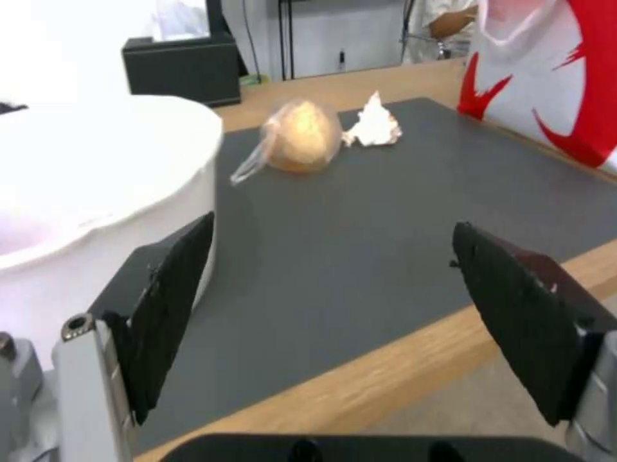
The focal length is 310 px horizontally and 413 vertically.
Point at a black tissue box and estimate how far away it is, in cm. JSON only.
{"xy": [196, 69], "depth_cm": 59.6}
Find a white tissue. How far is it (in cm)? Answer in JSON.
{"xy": [376, 129], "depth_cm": 46.1}
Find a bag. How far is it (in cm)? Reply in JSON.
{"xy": [540, 74], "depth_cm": 41.0}
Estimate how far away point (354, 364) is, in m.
0.212
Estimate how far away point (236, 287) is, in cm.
26.4
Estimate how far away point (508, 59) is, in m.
0.444
